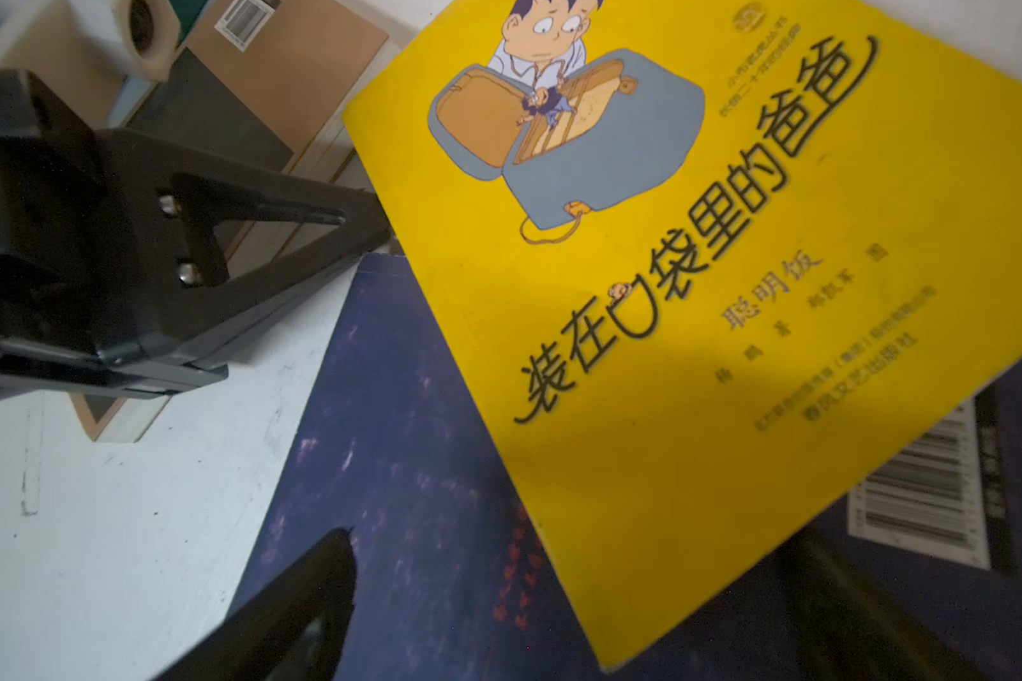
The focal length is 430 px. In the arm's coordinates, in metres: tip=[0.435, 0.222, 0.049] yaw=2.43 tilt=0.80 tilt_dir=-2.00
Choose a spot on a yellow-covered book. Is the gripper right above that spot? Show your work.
Yellow-covered book: pixel (744, 221)
Going straight down, the gripper lands at: (575, 546)
Offset right in the image ≈ 0.047 m
Offset up in the image ≈ 0.075 m
Image right, in the arm's axes = (cos(yaw), sin(yaw)) = (cos(2.43), sin(2.43)) = (-0.757, 0.653)
Image up, in the arm's axes = (-sin(yaw), cos(yaw)) = (-0.653, -0.757)
Move = offset right * image right + offset up * image up = 0.047 * (-0.757, 0.653) + 0.075 * (-0.653, -0.757) = (-0.085, -0.026) m
Goal = tip + move = (0.435, 0.222) + (-0.085, -0.026) = (0.350, 0.196) m
Length of the move = sqrt((-0.085)^2 + (-0.026)^2) = 0.089 m
Lined up (within 0.02 m)? 0.089 >= 0.02, so no
